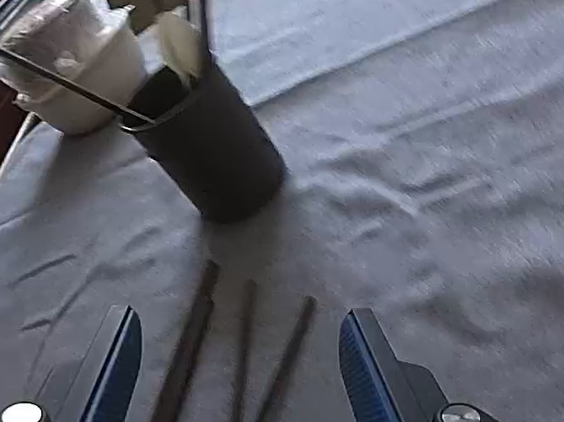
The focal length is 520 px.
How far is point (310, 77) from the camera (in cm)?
44.6
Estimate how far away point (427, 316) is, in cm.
24.2
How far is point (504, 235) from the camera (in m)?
0.24
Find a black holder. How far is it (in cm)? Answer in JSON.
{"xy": [205, 136], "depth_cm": 32.7}
